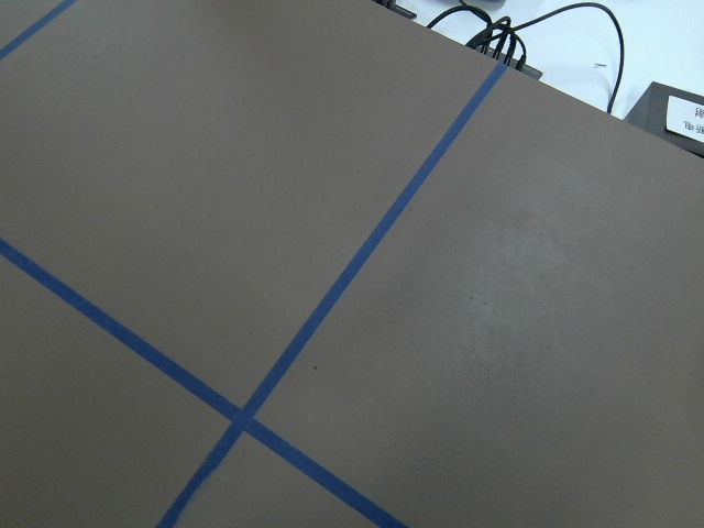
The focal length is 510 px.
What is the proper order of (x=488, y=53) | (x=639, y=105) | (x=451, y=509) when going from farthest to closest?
(x=488, y=53), (x=639, y=105), (x=451, y=509)

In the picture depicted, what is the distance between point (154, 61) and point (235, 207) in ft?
0.602

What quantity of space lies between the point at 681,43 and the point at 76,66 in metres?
0.719

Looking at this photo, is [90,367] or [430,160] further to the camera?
[430,160]

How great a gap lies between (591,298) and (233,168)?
309 mm

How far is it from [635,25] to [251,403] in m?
0.681

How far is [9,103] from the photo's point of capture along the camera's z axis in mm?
456

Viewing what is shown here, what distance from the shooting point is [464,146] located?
0.452 meters

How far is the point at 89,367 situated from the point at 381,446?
8.37 inches

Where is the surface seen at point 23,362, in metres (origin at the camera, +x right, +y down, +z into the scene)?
(-0.234, 0.071, 0.361)

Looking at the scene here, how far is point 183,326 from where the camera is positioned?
14.79 inches

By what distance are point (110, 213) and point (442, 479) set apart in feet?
1.064

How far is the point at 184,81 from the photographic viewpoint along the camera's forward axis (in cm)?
47.2

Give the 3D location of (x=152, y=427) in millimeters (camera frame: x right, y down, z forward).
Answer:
(-137, 112, 345)

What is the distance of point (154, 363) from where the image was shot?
0.364 metres

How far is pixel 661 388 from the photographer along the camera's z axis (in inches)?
14.48

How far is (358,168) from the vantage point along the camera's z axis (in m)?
0.438

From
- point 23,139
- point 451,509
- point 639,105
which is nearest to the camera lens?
point 451,509

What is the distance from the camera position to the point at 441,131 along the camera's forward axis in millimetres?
458

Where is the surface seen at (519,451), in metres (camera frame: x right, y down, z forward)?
(0.114, 0.129, 0.347)

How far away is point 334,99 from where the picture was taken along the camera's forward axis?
0.469 meters

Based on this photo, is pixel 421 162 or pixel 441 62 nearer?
pixel 421 162
